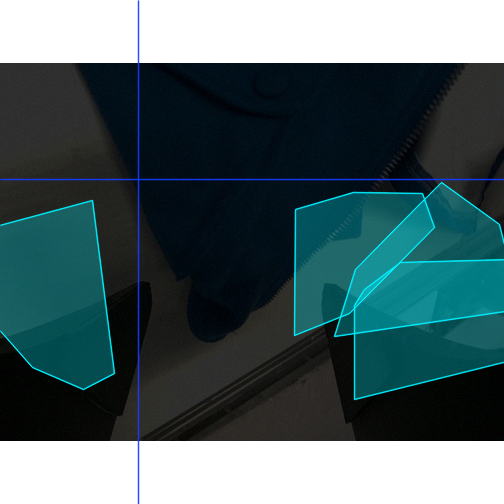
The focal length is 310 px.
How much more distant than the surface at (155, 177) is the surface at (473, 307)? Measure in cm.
32.6 cm
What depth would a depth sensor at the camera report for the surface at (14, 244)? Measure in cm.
14.4 cm
